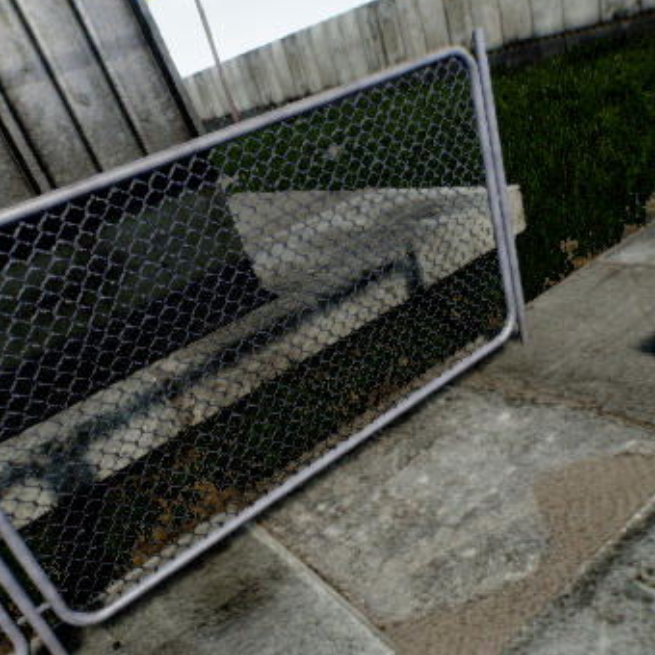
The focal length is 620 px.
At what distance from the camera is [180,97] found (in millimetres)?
5515

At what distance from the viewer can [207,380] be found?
515cm

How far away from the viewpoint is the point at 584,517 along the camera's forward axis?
3060 millimetres

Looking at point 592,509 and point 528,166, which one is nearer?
point 592,509

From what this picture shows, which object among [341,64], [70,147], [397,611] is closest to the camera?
[397,611]

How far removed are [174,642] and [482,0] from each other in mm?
24213

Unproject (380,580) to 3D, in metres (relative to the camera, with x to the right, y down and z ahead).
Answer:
(0.27, 1.30, 3.04)

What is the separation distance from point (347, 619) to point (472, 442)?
146 centimetres

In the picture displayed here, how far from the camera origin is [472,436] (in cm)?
393

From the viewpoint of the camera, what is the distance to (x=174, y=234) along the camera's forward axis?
18.5 feet

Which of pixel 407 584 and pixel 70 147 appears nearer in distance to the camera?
pixel 407 584

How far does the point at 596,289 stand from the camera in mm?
5312

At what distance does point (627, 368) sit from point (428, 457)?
1487 mm

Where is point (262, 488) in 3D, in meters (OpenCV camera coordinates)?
(-0.43, 1.09, 4.04)

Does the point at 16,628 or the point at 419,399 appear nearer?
the point at 16,628

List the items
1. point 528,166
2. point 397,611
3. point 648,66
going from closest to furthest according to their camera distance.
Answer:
point 397,611 → point 528,166 → point 648,66

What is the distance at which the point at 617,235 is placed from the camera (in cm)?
645

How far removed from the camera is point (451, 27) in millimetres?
24052

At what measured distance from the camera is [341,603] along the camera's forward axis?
2.97 metres

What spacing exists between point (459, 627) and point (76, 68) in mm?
5009

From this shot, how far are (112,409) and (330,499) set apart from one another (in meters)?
1.99

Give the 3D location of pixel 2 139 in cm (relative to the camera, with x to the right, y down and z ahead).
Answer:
(-252, -143, 488)

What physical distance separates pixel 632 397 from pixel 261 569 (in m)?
2.49
